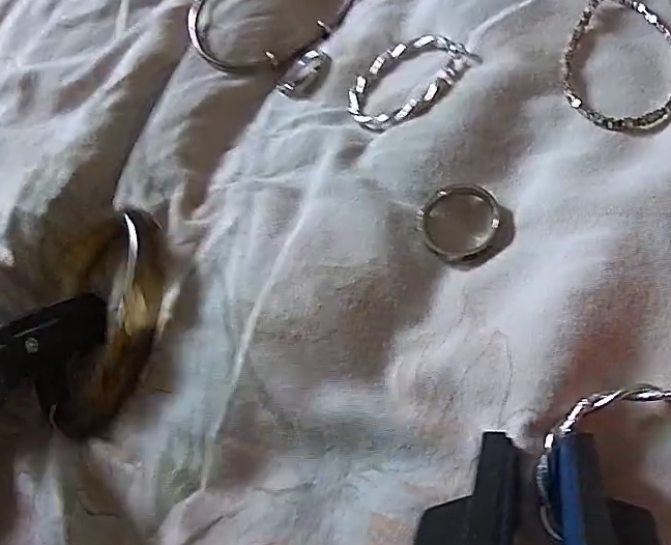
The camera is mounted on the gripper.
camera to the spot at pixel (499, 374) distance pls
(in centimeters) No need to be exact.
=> Looks like 13 cm.
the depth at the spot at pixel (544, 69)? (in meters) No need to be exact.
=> 0.17 m, roughly.
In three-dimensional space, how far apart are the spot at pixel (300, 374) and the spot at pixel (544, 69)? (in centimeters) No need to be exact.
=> It's about 11 cm.
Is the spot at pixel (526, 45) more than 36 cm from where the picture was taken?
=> Nope
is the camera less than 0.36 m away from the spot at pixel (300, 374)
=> Yep
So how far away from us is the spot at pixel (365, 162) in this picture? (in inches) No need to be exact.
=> 7 in or so.
